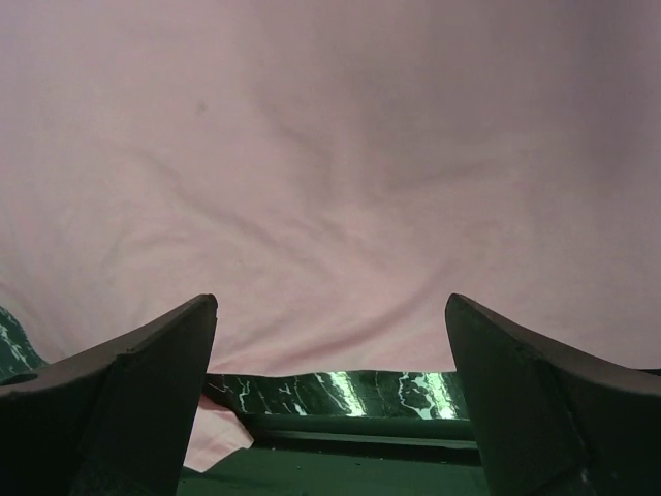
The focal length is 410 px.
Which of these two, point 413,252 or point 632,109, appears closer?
point 632,109

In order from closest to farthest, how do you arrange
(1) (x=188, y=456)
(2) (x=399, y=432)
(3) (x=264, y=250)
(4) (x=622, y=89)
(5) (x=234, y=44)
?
(4) (x=622, y=89) < (5) (x=234, y=44) < (3) (x=264, y=250) < (2) (x=399, y=432) < (1) (x=188, y=456)

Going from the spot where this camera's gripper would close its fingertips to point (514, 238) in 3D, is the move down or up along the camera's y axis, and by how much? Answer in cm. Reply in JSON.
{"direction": "up", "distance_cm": 2.7}

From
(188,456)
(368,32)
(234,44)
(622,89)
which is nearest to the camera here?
(622,89)

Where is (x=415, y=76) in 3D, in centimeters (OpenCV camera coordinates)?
(3.7, -8.1, 18.6)

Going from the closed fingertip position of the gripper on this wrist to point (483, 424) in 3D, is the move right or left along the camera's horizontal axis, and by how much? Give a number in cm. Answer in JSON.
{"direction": "right", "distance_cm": 4.4}

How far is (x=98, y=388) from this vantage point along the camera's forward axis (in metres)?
0.08

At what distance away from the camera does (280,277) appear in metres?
0.27

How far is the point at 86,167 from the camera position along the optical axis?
29.4 centimetres

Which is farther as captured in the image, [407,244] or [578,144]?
[407,244]

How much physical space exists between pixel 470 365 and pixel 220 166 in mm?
189

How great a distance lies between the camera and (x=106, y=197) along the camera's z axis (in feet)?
0.99

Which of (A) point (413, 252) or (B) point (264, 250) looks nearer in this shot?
(A) point (413, 252)

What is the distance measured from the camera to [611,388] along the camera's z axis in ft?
0.21

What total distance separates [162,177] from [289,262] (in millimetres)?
104

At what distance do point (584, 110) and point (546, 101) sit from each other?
15mm

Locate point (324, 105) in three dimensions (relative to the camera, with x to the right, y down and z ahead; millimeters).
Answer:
(-5, -75, 207)

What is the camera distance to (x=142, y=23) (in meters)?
0.22

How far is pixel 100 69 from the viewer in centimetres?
25.0

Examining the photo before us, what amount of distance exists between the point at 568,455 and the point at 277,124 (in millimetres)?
198

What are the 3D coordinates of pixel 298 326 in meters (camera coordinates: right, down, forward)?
(-0.025, 0.052, 0.286)

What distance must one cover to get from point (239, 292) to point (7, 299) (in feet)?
1.04

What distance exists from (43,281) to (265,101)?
31.8 cm

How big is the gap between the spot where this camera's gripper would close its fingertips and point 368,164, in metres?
0.09

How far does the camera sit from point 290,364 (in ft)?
1.01

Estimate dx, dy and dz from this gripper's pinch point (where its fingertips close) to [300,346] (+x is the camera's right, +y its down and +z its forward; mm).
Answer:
(-23, 49, 145)

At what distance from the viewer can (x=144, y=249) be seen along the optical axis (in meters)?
0.31
